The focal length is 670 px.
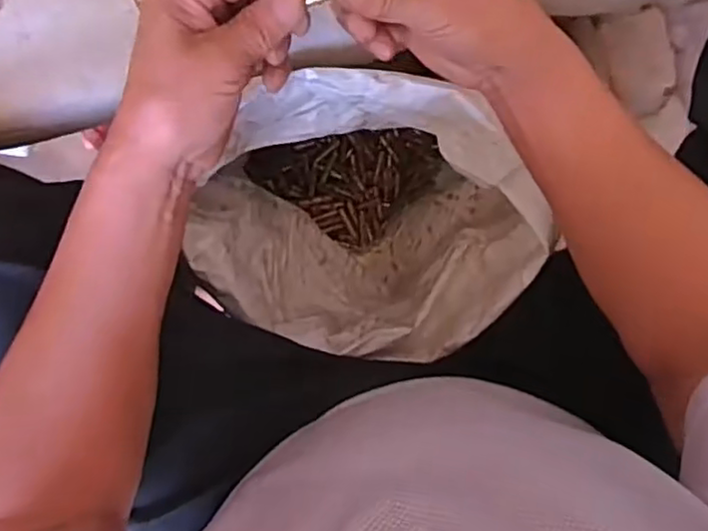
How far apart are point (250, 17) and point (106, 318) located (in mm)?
184

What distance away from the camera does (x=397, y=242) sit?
0.795 meters

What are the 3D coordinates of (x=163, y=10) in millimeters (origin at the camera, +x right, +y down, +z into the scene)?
(-101, -134, 354)

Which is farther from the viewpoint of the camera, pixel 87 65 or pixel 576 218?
pixel 87 65

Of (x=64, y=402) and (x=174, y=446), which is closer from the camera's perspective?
(x=64, y=402)

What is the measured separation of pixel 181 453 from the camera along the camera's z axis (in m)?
0.490

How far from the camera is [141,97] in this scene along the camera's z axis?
14.02 inches

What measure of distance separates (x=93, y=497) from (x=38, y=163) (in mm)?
394

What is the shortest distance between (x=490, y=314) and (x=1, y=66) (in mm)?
404

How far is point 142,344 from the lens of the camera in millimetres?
394

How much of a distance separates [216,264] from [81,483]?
0.202 meters

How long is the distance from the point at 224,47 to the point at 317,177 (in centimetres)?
48.3

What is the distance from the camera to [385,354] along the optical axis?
1.942 feet

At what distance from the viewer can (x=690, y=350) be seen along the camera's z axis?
16.07 inches

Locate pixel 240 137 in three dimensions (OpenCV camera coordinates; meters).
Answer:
(-0.083, -0.094, 0.494)

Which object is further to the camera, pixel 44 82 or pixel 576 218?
pixel 44 82

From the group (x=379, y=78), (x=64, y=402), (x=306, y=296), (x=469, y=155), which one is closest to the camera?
(x=64, y=402)

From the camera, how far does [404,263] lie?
2.524ft

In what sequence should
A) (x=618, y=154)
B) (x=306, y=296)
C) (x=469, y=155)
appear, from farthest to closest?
1. (x=306, y=296)
2. (x=469, y=155)
3. (x=618, y=154)

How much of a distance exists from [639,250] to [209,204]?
0.325m

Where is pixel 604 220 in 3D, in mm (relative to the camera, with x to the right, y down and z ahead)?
(157, -28, 420)

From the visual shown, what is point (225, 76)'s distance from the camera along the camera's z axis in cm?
35.2

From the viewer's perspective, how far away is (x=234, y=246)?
55.5 cm
